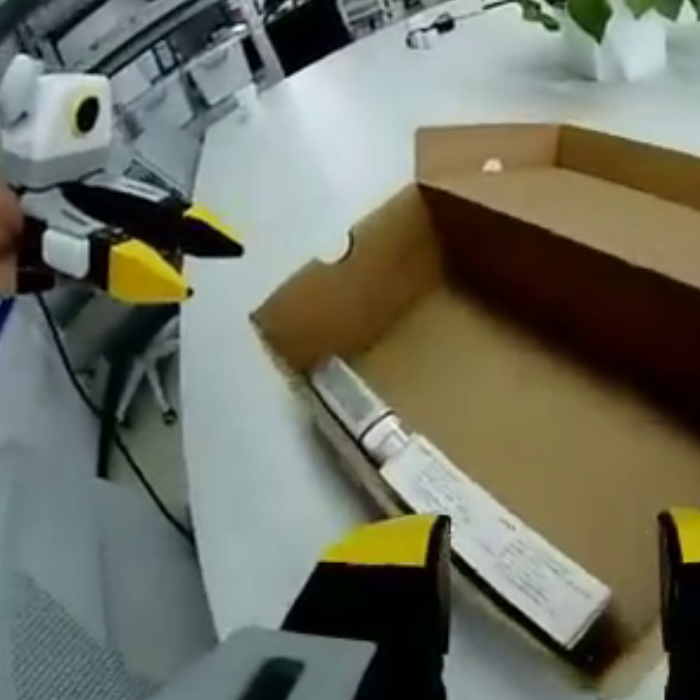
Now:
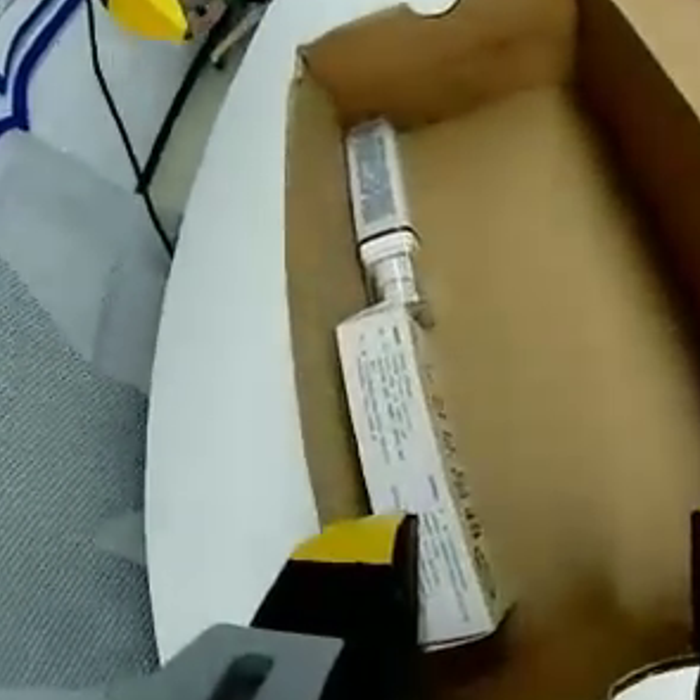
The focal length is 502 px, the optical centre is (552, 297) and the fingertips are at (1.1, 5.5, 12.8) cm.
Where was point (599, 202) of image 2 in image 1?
[520, 343]
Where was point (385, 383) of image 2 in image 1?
[434, 482]
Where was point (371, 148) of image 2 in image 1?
[333, 376]
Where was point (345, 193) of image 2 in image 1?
[328, 413]
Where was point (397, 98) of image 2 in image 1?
[334, 338]
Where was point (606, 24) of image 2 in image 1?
[460, 214]
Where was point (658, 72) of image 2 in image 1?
[516, 222]
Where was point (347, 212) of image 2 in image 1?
[338, 424]
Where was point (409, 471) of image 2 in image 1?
[479, 524]
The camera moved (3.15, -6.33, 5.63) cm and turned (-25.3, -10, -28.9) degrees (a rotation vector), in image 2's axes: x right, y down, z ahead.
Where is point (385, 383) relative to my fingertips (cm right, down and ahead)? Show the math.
Same point in image 1: (434, 482)
Lens distortion: large, but it has little effect on this depth
Without the rotation = (434, 482) rotated by (25.3, 10, 28.9) degrees = (508, 206)
Parallax in y = 206 − 383 = -177 px
Pixels from centre = 206 − 297 = -91 px
Depth = (focal length × move down − pixels from centre × move ahead) ÷ parallax = (502 × (-6.33) − (-91) × 5.63) ÷ (-177) = (-3177.66 − (-512.33)) ÷ (-177) = -2665.33 ÷ (-177) = 15.1 cm
Right of the camera ≈ -5.3 cm
Down from the camera ≈ 2.7 cm
Offset = (right, down, depth) − fingertips = (-5.3, 2.7, 15.1) − (1.1, 5.5, 12.8) = (-6.4, -2.8, 2.3) cm
Would closing now pinch that exact spot? no
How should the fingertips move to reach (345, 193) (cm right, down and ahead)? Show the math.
Same point in image 1: (328, 413)
Lens distortion: too large to triangulate
Depth by eye ≈ 23.4 cm
Right of the camera ≈ -10.4 cm
Down from the camera ≈ -5.2 cm
Offset = (right, down, depth) − fingertips = (-10.4, -5.2, 23.4) − (1.1, 5.5, 12.8) = (-11.5, -10.7, 10.6) cm
Would closing now pinch that exact spot? no
